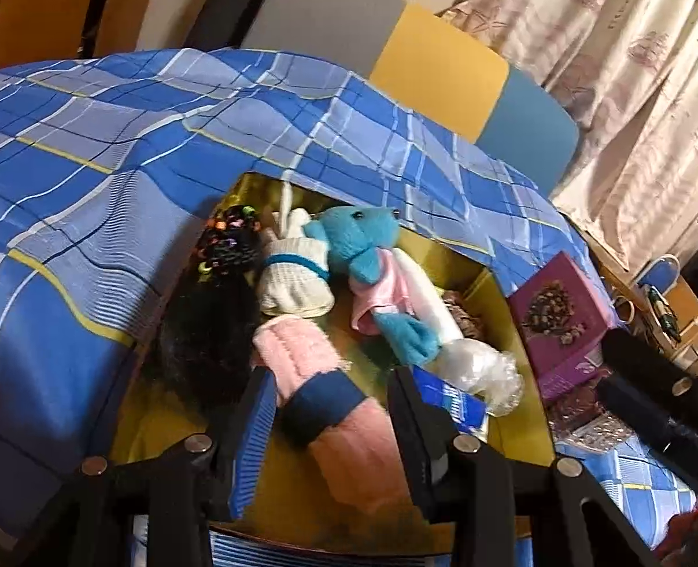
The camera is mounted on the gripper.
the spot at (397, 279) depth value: 270 mm.
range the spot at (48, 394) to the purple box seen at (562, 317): 370 mm.
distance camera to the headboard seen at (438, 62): 870 mm.
